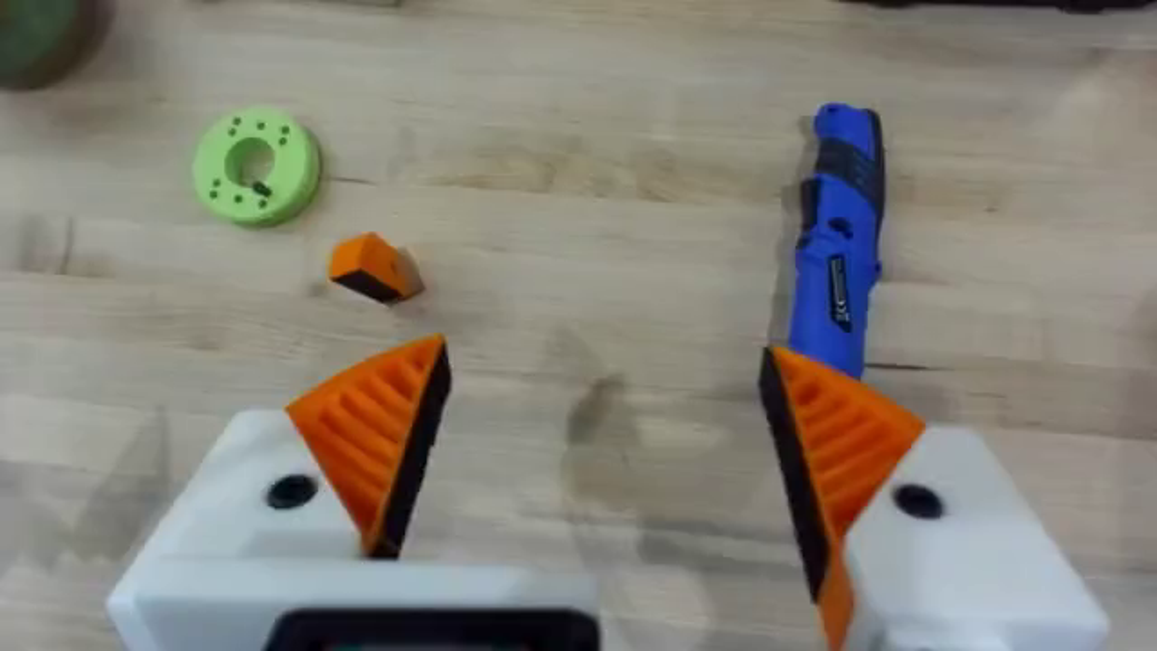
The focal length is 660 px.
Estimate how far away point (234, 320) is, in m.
0.484
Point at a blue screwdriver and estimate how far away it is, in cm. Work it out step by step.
Position in the image: (841, 237)
Endpoints: (799, 235), (876, 243)
Size in the image = sqrt((876 - 799)^2 + (243 - 235)^2) = 77 px
Real size: about 4.8 cm
Distance = focal length * real size / size in the image = 660 * 4.8 / 77 = 41.1 cm
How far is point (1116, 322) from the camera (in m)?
0.438
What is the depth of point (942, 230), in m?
0.456
